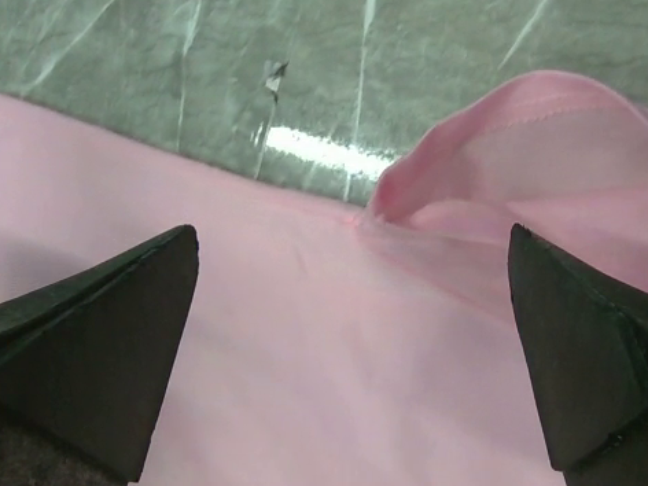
What's the distance between the gripper's fingertips and the pink fabric at x=350, y=369?
=> 0.111 metres
